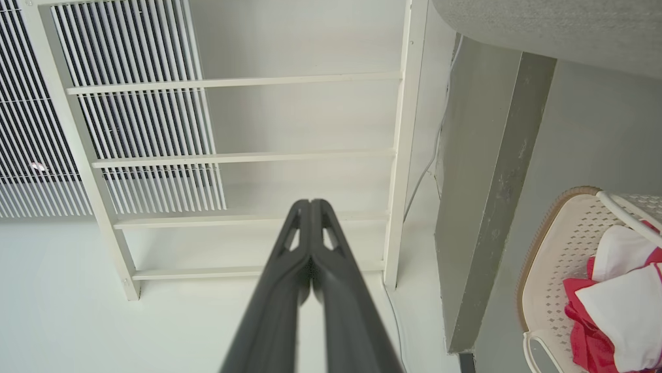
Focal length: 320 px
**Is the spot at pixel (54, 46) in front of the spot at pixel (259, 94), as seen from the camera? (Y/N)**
Y

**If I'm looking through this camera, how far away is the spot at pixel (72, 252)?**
105.4 cm

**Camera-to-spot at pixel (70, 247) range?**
105.9 cm

